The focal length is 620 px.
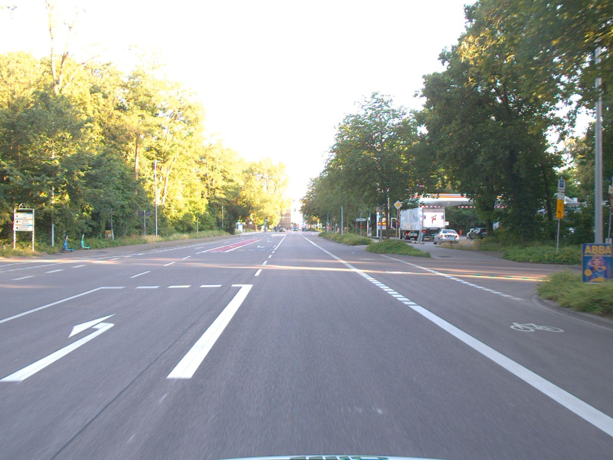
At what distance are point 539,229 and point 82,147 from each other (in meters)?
31.3

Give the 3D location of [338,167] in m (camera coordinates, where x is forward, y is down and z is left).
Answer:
(42.05, -4.04, -2.14)

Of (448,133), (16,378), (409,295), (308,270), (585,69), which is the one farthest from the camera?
(448,133)

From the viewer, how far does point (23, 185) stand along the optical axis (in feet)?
115

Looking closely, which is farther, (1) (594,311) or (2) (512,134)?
(2) (512,134)

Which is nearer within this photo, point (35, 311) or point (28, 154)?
point (35, 311)

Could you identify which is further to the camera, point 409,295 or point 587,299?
point 409,295

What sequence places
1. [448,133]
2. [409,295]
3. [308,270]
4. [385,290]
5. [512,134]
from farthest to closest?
[448,133] → [512,134] → [308,270] → [385,290] → [409,295]

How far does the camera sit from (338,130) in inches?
1615

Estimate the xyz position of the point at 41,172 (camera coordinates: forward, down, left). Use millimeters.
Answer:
(37166, -3290, 15952)

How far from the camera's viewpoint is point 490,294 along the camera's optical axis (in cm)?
1507

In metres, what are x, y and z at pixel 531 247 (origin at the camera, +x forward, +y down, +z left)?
(32.46, 0.88, -11.84)

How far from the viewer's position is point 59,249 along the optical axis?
3939 cm

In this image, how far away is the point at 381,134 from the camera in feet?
138

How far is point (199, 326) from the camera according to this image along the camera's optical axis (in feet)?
31.3

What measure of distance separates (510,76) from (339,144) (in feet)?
98.3

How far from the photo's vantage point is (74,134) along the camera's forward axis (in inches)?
1597

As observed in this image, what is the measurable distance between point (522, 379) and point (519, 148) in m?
34.7

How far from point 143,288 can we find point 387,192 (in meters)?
25.5

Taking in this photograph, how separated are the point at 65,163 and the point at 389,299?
2956cm

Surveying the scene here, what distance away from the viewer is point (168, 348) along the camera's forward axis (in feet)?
25.7

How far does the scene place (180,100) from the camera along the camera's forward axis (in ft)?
248

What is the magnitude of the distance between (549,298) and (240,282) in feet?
26.2
